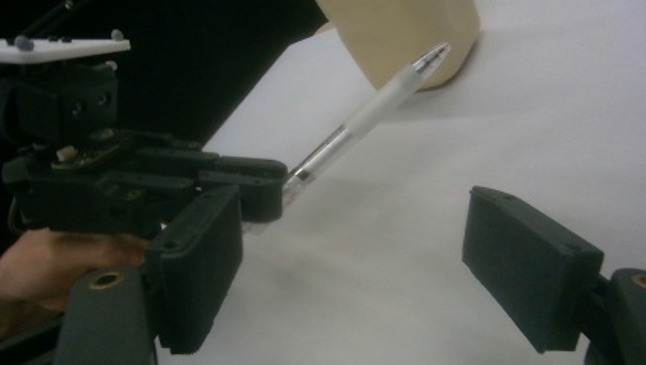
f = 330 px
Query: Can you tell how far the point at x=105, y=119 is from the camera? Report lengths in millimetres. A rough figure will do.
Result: About 193 mm.
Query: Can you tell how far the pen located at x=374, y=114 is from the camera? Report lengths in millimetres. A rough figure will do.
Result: About 157 mm.
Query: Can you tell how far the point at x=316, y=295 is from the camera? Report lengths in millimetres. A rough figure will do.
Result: About 204 mm.
